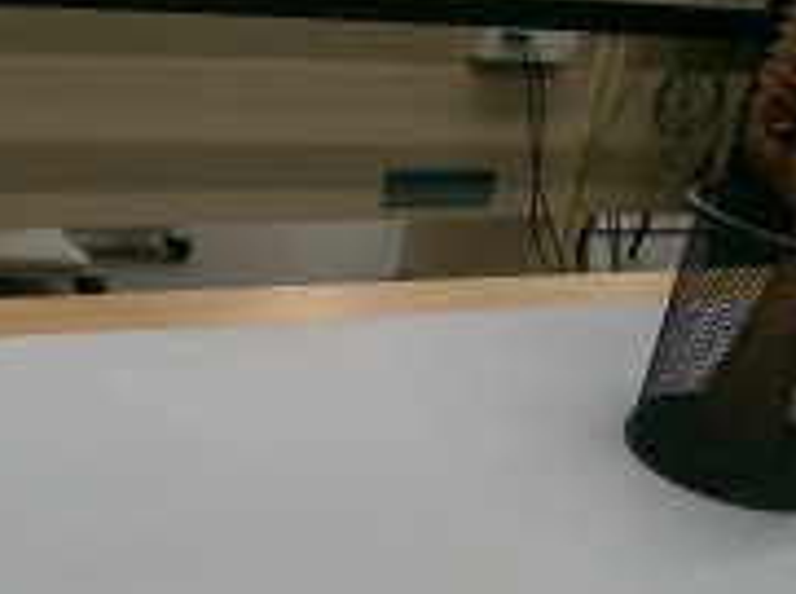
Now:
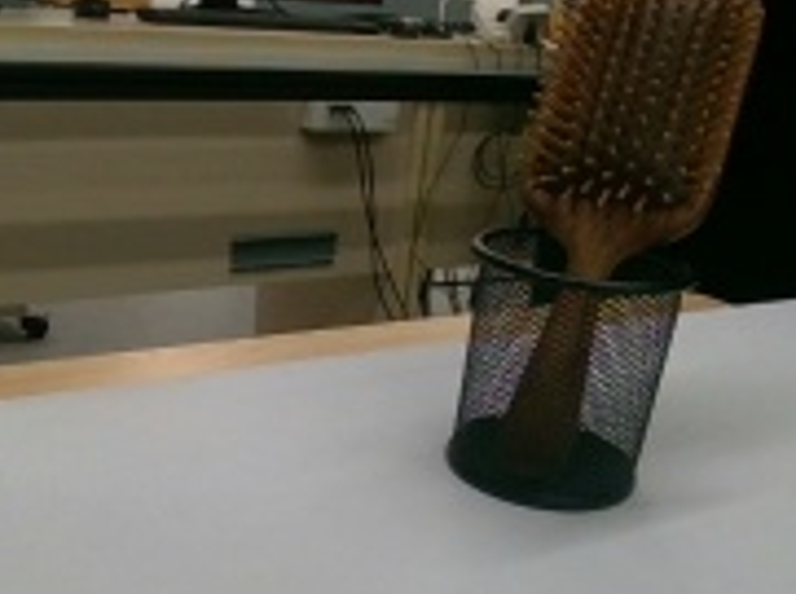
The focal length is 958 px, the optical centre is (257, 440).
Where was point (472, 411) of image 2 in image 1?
[662, 386]
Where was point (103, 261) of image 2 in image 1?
[252, 186]
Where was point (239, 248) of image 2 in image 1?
[393, 181]
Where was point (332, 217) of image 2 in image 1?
[493, 154]
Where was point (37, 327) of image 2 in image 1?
[180, 248]
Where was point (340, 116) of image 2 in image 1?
[514, 45]
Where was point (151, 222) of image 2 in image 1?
[305, 148]
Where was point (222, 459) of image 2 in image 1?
[376, 414]
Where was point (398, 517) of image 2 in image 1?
[567, 496]
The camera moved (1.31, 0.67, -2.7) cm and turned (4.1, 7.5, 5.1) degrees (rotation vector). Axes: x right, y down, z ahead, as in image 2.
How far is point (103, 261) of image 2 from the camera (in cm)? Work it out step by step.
Match in image 1: (252, 186)
Lens distortion: small
Without the rotation = (252, 186) rotated by (-4.1, -7.5, -5.1) degrees = (107, 263)
Disparity in x = 107 − 103 = 4 px, too small to triangulate
Depth ≈ 157.1 cm
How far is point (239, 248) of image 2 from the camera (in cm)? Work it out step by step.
Match in image 1: (393, 181)
Lens distortion: small
Without the rotation = (393, 181) rotated by (-4.1, -7.5, -5.1) degrees = (246, 250)
Disparity in x = 246 − 239 = 7 px, too small to triangulate
Depth ≈ 166.5 cm
